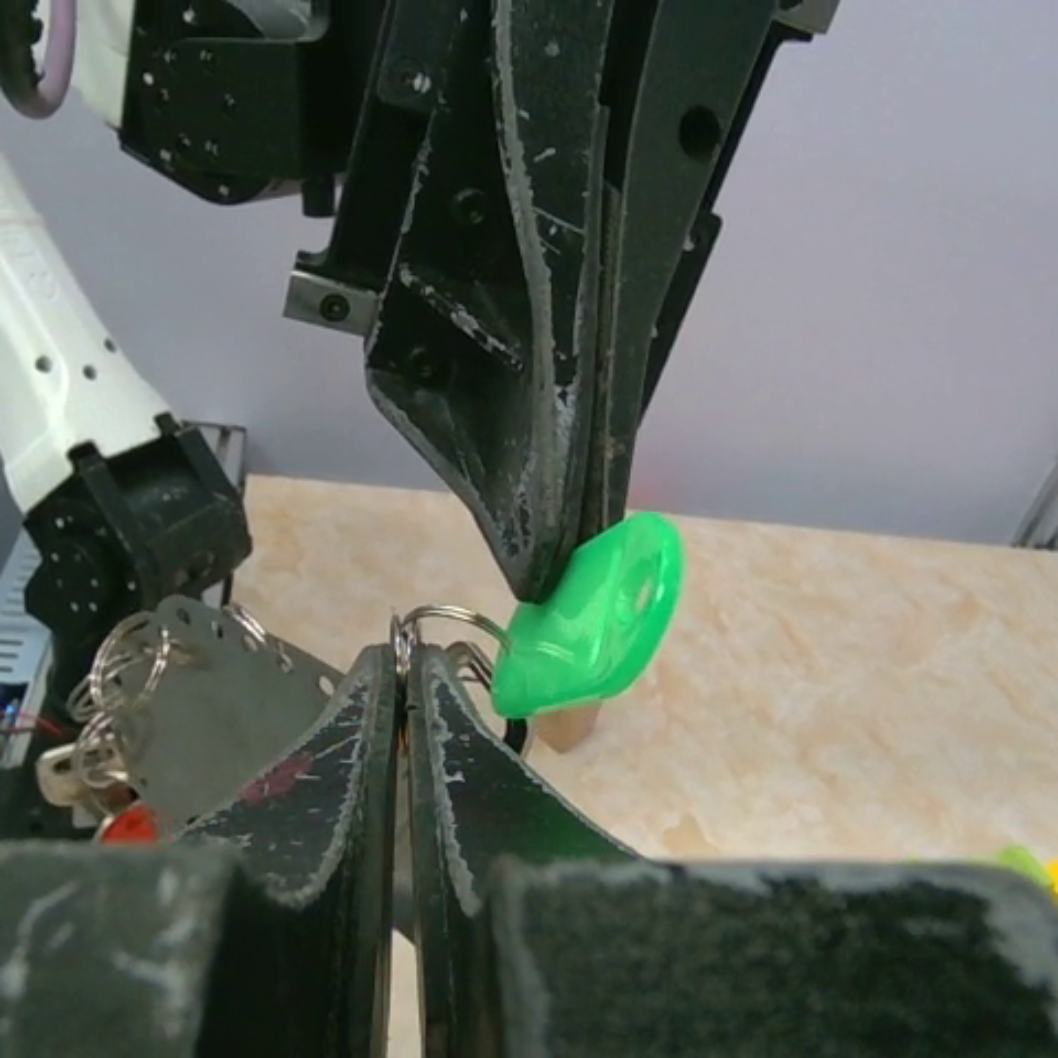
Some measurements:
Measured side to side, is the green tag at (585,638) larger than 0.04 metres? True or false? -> False
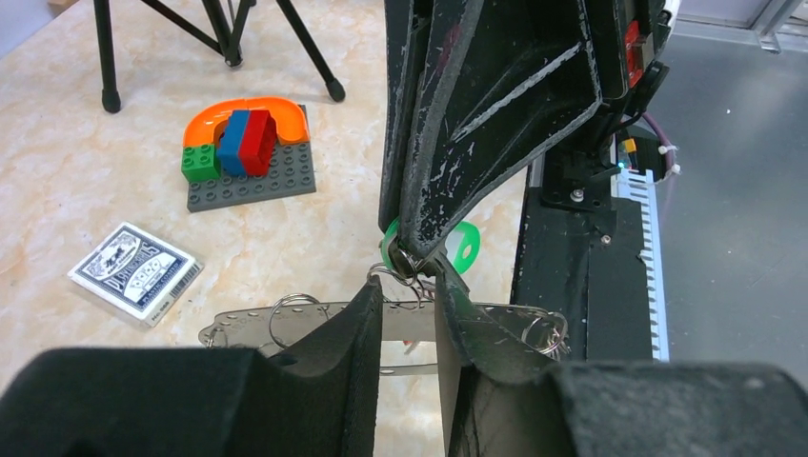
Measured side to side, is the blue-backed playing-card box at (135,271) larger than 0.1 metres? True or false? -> False
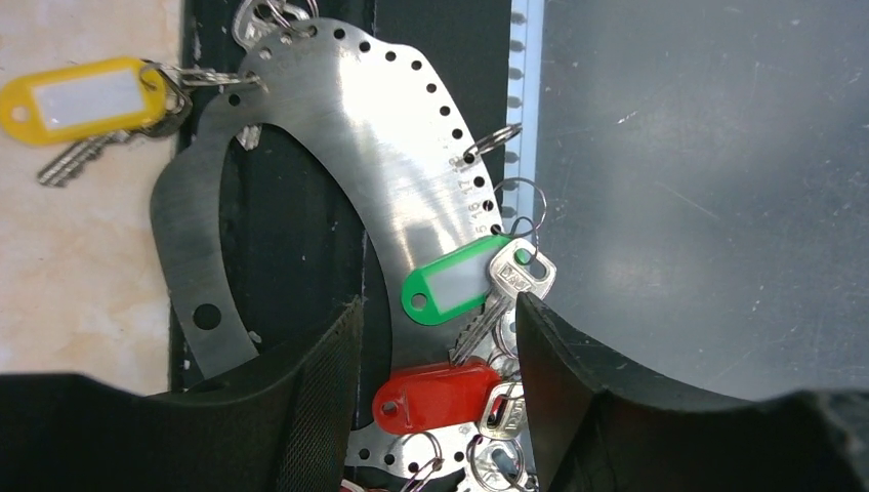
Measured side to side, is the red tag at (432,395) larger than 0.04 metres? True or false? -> False
